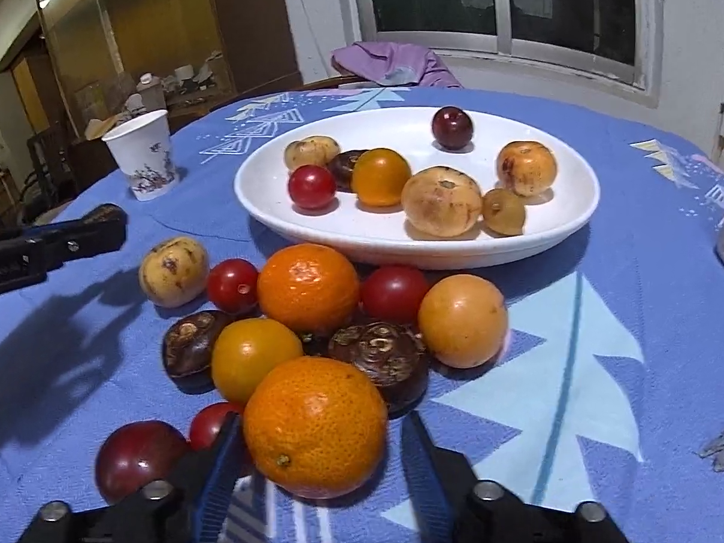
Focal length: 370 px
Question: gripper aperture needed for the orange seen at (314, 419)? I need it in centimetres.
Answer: Approximately 4.5 cm

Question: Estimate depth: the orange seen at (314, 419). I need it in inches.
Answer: Approximately 4.0 in

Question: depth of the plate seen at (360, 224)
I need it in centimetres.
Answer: Approximately 22.2 cm

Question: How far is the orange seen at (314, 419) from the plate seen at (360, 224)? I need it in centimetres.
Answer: Approximately 15.2 cm

